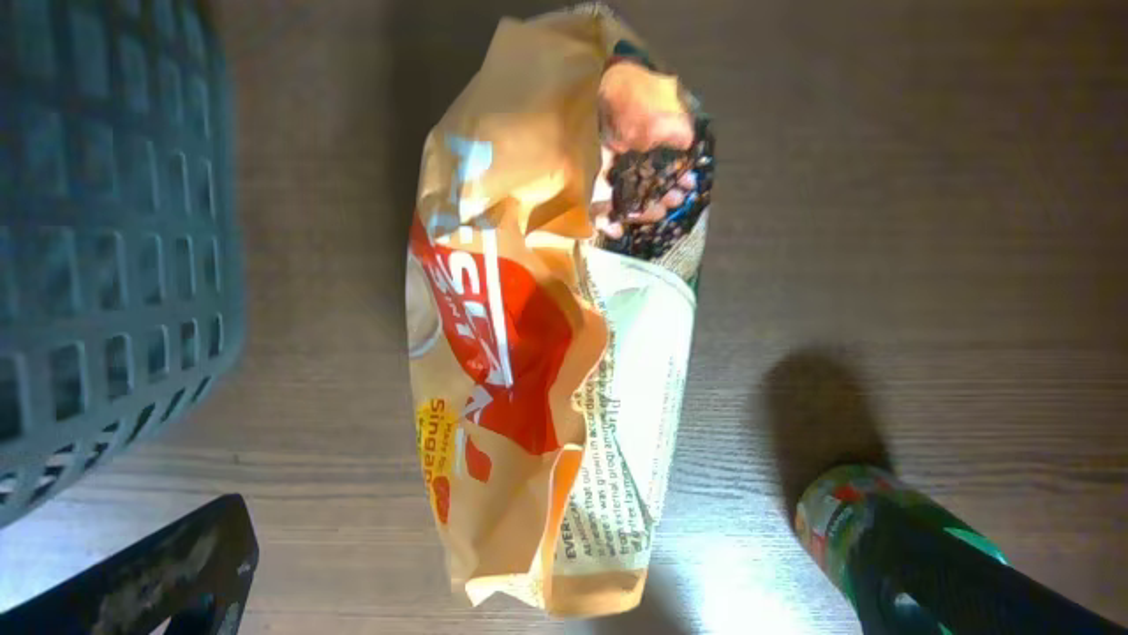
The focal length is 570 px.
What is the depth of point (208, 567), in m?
0.08
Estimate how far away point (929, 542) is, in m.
0.07
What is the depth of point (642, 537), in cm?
17.7
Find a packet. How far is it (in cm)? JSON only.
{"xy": [561, 221], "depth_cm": 18.6}
